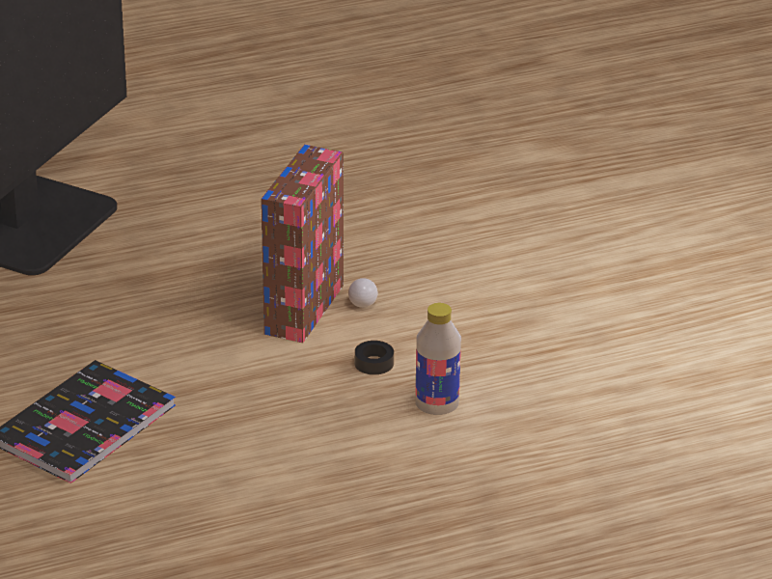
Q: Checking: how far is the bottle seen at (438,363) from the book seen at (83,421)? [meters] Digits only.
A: 0.45
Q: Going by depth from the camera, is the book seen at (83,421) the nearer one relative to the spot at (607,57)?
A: yes
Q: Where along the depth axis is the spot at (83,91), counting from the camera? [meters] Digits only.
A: 3.50
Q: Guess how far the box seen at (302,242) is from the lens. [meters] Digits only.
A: 3.16
